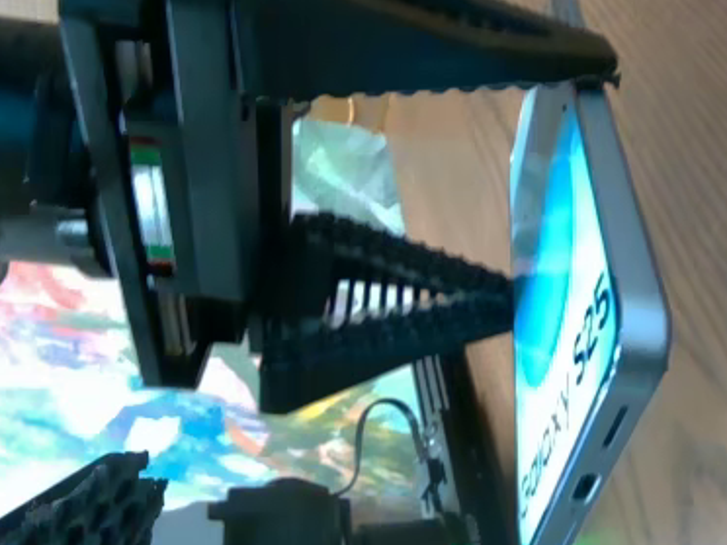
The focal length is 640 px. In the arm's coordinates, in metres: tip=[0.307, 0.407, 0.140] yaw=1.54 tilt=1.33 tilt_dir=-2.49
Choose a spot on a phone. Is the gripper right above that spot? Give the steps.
Phone: pixel (593, 313)
Spot straight below the gripper: (555, 487)
Gap right in the picture: about 0.019 m
Gap up in the picture: about 0.023 m
Picture right, in the arm's axes = (cos(yaw), sin(yaw)) = (cos(1.54), sin(1.54)) = (0.031, 1.000)
Picture up, in the arm's axes = (-sin(yaw), cos(yaw)) = (-1.000, 0.031)
Move = gap right * picture right + gap up * picture up = 0.019 * (0.031, 1.000) + 0.023 * (-1.000, 0.031) = (-0.022, 0.020) m
Target = tip + move = (0.307, 0.407) + (-0.022, 0.020) = (0.285, 0.427) m
Distance to move = sqrt((-0.022)^2 + 0.020^2) = 0.030 m
Lined up (within 0.02 m)? 0.030 >= 0.02, so no
